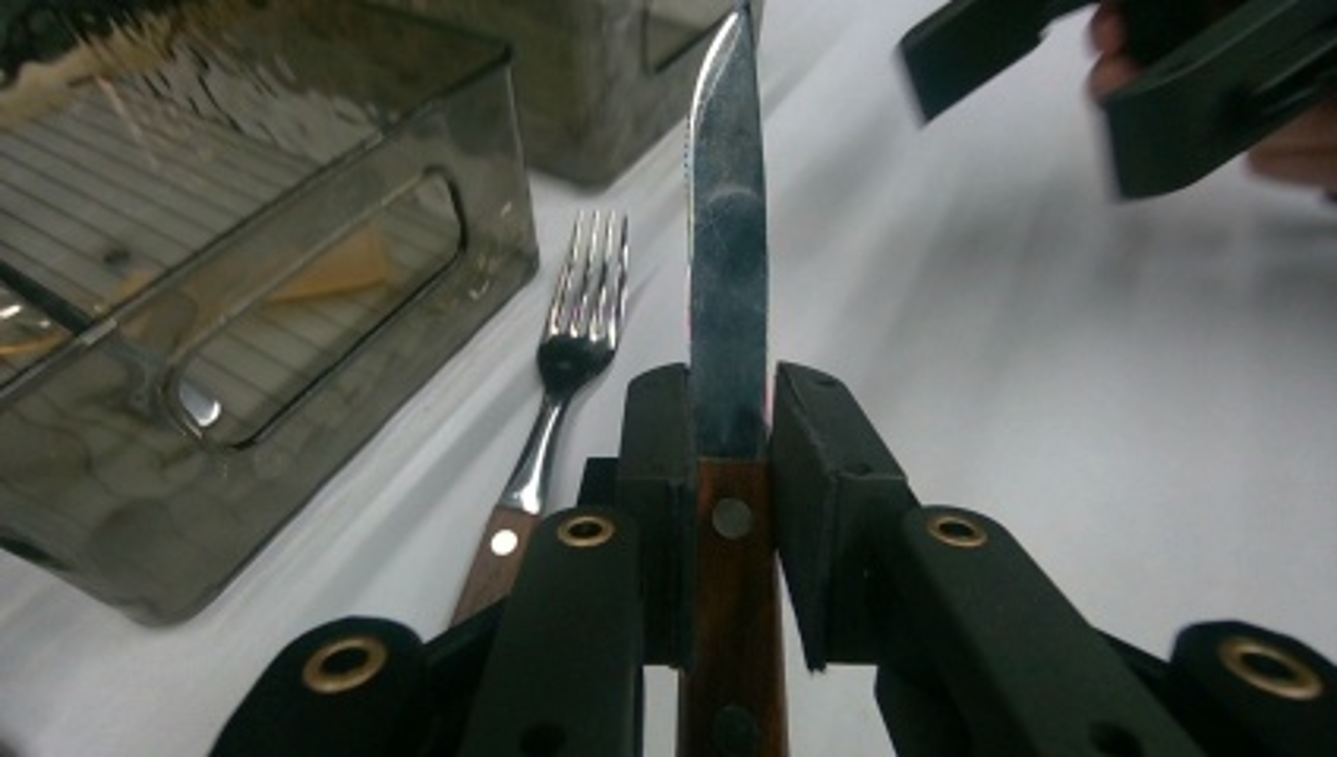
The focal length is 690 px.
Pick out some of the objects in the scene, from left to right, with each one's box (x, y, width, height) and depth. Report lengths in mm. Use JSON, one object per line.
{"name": "clear plastic bin", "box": [0, 0, 536, 625], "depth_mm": 131}
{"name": "clear plastic bin", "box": [378, 0, 357, 186], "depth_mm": 234}
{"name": "fork with wooden handle", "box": [451, 211, 177, 414], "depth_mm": 221}

